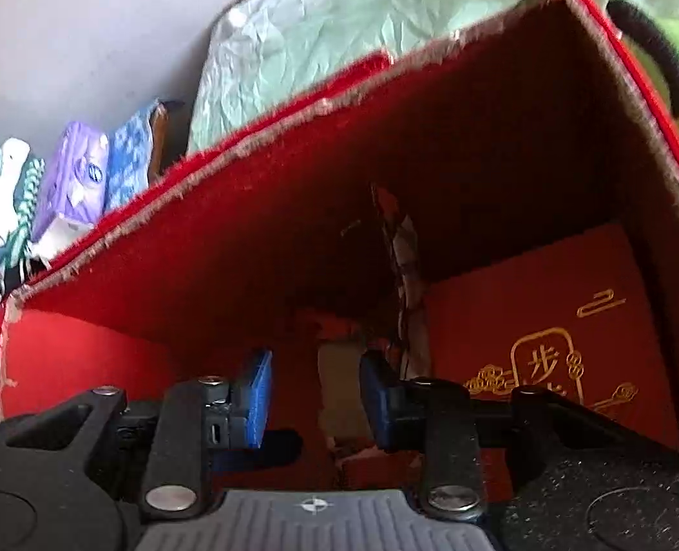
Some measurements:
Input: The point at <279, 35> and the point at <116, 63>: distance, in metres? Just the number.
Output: 0.324
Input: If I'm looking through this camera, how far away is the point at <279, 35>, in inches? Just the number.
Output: 15.2
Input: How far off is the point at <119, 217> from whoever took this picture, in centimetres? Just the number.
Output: 17.3
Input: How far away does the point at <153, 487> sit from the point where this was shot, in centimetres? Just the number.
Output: 5.8
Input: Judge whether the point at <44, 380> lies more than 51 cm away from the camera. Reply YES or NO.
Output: NO
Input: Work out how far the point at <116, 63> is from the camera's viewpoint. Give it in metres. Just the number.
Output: 0.566
